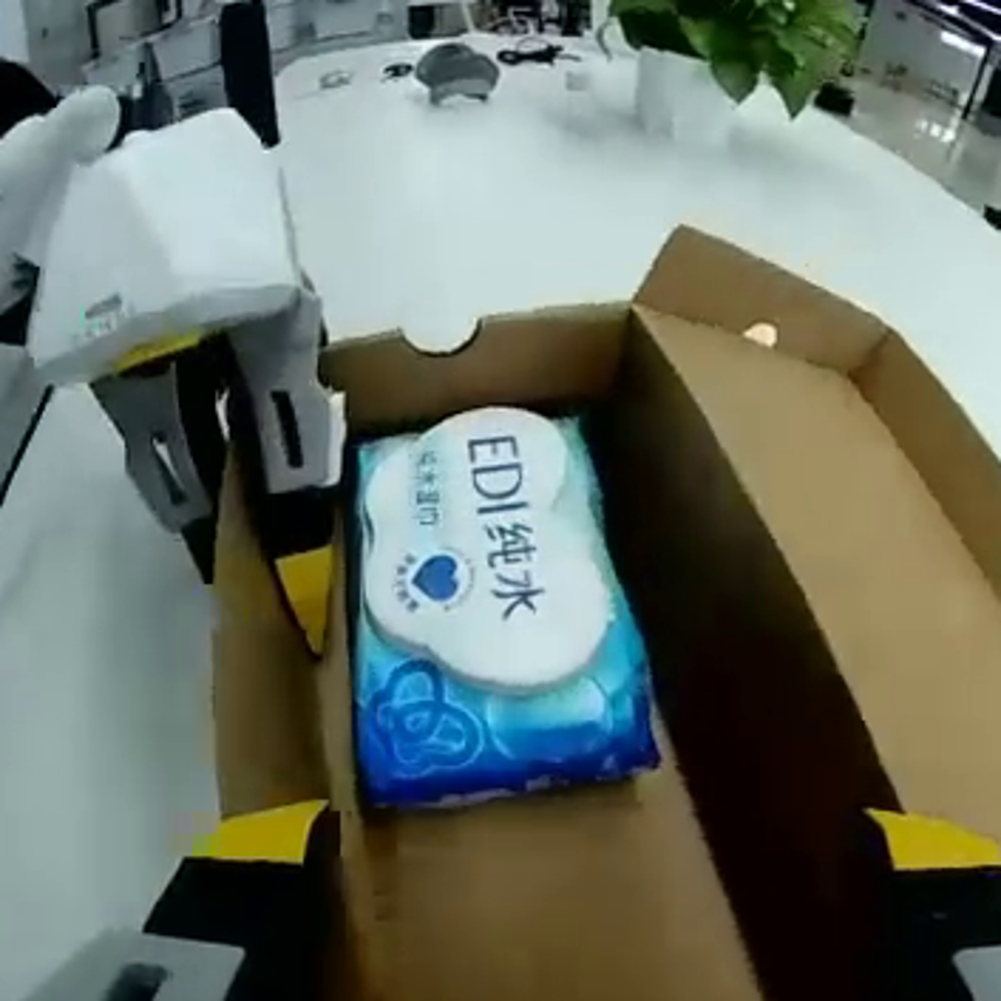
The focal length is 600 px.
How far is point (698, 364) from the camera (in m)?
0.208
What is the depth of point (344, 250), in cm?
39.7
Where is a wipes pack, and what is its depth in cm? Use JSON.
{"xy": [497, 659], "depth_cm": 16.3}
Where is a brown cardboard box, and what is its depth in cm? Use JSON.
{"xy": [599, 999], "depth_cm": 16.0}
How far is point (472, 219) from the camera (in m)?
0.436
